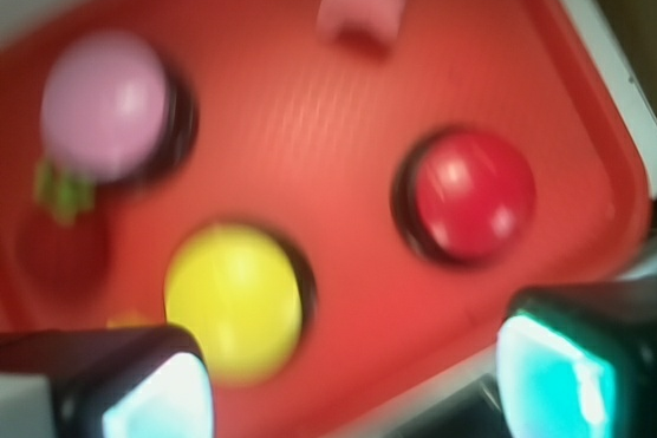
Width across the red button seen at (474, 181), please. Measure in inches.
2.7

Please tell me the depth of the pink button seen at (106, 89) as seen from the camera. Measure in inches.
8.2

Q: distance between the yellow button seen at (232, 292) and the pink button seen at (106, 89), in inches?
5.3

